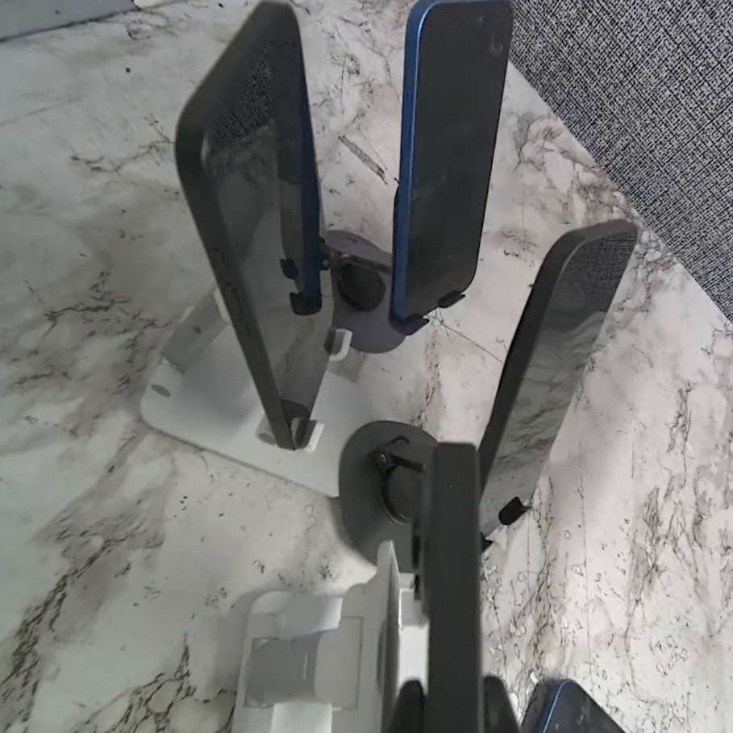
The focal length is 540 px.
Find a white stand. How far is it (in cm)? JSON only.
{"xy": [201, 404], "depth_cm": 26.7}
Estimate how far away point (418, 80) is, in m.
0.231
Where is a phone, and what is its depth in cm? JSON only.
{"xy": [459, 28], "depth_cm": 23.6}
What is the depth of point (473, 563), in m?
0.078
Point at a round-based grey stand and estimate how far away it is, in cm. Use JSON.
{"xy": [389, 447], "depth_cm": 30.8}
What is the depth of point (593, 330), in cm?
23.9
